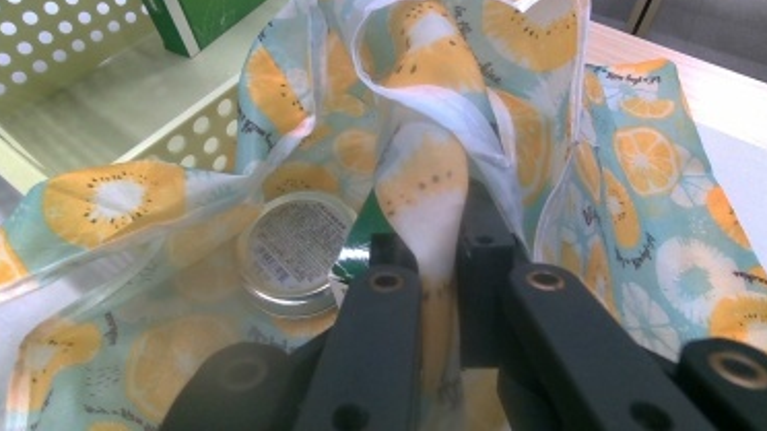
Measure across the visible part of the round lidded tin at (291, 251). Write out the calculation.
True size ≈ 5.9 cm
Edges: (277, 315), (305, 192)
Size in the image = √((305 − 277)² + (315 − 192)²) = 126 px
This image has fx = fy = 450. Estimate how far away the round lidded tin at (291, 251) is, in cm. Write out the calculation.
Distance = focal length × true size / size in the image = 450 × 5.9 / 126 = 21.1 cm
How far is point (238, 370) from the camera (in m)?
0.058
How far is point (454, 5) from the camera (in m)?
0.144
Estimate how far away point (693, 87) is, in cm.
35.7
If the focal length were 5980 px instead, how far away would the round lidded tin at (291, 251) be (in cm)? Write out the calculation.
Distance = focal length × true size / size in the image = 5980 × 5.9 / 126 = 280.0 cm
